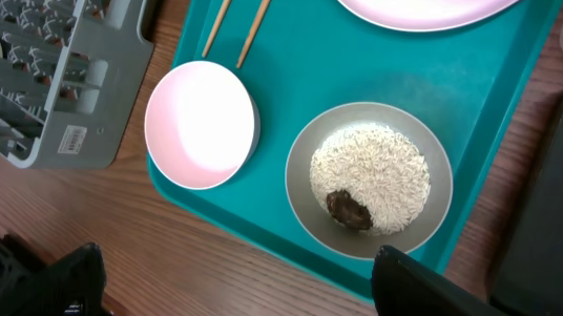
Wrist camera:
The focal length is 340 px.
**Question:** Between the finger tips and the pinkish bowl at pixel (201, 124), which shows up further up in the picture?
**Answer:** The pinkish bowl at pixel (201, 124).

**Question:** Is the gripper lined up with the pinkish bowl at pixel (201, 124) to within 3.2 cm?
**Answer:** No.

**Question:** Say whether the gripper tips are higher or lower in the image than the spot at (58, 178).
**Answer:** Lower.

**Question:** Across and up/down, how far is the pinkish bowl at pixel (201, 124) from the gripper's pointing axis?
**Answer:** Left by 3.9 cm, down by 6.4 cm.

